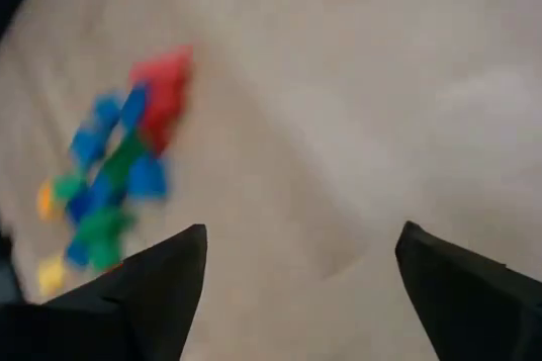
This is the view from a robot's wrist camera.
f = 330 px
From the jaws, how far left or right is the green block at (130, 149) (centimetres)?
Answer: 15.4 centimetres left
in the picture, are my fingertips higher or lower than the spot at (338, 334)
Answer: higher
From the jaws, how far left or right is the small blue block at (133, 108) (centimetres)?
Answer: 15.5 centimetres left
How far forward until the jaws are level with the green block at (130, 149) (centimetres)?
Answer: 21.9 centimetres
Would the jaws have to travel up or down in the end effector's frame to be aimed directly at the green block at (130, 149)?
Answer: down
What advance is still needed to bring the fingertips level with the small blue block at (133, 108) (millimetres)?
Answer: 243 millimetres
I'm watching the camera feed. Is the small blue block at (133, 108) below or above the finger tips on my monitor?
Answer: above
